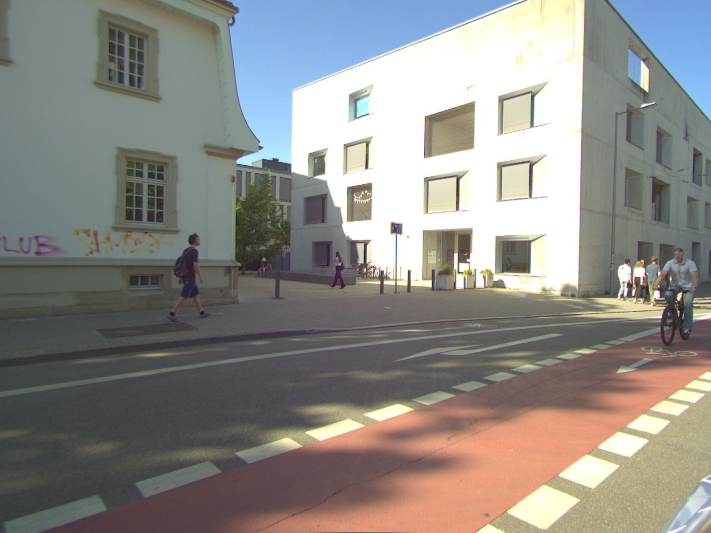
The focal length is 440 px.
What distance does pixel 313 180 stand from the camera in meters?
34.9

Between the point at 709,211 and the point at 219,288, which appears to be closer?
the point at 219,288

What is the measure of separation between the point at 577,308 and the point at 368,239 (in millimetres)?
16570

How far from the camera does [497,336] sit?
8.99m

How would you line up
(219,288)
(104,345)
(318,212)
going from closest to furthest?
(104,345)
(219,288)
(318,212)

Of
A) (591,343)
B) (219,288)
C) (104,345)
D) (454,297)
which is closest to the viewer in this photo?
(104,345)

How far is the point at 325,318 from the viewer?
10.9 meters

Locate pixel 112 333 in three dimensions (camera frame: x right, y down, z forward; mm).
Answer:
(-4441, 1184, 8147)

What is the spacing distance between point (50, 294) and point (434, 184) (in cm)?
2026

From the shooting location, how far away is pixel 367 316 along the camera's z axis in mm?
11556

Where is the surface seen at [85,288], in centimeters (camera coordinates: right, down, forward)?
(-628, 48, 1036)

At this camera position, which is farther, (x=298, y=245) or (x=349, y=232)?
(x=298, y=245)

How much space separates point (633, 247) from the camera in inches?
912

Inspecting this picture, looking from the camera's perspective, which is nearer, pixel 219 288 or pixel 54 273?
pixel 54 273

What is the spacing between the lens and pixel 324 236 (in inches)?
1330

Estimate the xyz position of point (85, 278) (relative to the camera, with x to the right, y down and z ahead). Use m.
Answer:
(-6.27, 0.26, 10.36)

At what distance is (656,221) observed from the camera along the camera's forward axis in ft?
83.5

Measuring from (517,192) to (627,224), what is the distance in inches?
243

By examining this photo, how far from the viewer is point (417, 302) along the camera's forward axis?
1473cm

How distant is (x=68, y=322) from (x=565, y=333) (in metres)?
10.3

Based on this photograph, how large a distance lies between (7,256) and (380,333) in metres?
8.12

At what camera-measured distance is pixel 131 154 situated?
1103 cm

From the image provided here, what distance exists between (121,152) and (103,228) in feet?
6.05
